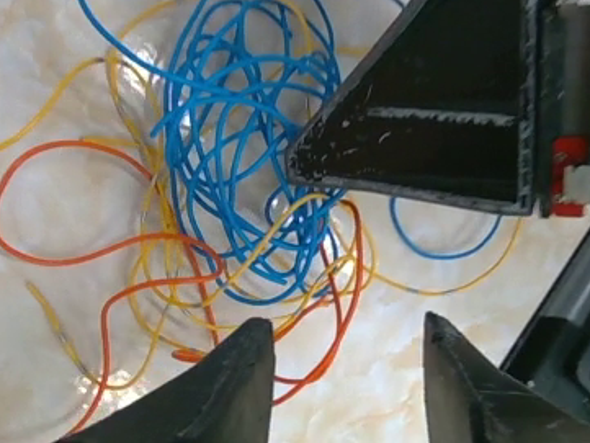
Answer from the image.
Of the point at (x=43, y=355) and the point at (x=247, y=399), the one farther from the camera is the point at (x=43, y=355).
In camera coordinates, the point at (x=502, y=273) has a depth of two hundred ninety-six millimetres.
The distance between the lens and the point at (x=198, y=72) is two hundred twenty-seven millimetres.
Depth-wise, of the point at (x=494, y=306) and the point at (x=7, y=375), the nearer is the point at (x=7, y=375).
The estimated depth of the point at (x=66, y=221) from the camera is two hundred eighteen millimetres.
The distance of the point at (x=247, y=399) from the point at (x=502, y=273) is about two hundred eighteen millimetres.
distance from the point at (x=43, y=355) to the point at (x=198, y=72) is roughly one hundred nine millimetres
